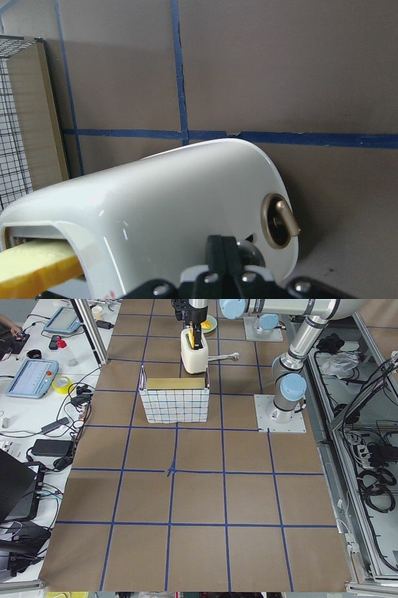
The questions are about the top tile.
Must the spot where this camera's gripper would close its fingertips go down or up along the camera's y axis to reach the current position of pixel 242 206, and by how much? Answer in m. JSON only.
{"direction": "up", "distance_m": 0.020}

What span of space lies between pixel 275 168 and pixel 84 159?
33.4cm

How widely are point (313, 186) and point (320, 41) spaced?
4.38 inches

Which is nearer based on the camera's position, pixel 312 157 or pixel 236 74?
pixel 312 157

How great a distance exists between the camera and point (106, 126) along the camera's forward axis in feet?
1.34

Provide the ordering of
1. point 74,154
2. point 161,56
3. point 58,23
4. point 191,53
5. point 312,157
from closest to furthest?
1. point 312,157
2. point 191,53
3. point 161,56
4. point 58,23
5. point 74,154

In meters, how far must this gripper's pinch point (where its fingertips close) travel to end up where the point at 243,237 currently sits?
0.03

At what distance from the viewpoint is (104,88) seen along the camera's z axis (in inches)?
15.52

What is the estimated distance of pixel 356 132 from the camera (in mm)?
206

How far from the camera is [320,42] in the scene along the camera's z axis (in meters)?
0.21

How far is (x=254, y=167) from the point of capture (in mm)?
220

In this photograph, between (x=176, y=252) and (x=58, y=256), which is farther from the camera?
(x=58, y=256)

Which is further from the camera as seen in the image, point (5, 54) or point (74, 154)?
point (5, 54)

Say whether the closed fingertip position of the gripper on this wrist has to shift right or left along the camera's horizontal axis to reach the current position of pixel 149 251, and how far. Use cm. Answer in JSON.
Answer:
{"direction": "left", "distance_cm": 3.7}

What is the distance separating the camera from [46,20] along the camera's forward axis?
46.1cm

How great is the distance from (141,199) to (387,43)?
7.12 inches

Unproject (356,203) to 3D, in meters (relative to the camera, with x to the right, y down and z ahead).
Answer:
(0.116, 0.040, 0.215)

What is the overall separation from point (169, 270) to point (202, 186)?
0.176 ft

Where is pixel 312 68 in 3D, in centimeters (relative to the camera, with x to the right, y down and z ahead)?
(8.4, -6.0, 21.7)

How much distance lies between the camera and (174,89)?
0.31m

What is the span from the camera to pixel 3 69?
56.8 cm

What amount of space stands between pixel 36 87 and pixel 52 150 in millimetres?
110

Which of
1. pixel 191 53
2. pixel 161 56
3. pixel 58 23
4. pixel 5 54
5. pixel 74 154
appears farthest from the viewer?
pixel 5 54

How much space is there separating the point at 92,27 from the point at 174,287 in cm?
37.6

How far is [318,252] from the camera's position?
0.24m

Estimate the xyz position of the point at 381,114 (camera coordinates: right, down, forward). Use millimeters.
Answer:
(122, -24, 194)

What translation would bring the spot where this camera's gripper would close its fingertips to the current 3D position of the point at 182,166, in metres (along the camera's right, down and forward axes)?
(-0.023, -0.047, 0.028)
